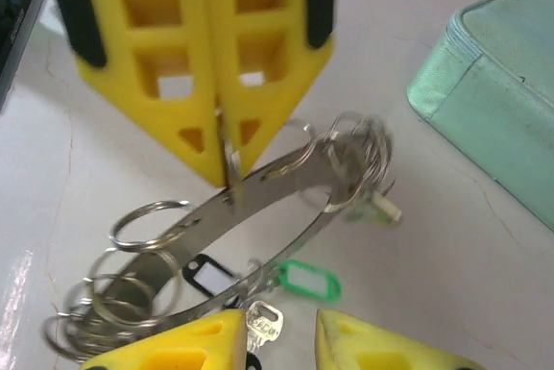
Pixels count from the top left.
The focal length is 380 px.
If this image were spun half a turn, would the gripper appear left of the black tag at (208, 274)?
yes
To correct an aim that landed on the green tag at (307, 281) when the black tag at (208, 274) was the target, which way in the image should it move, right or left?
left
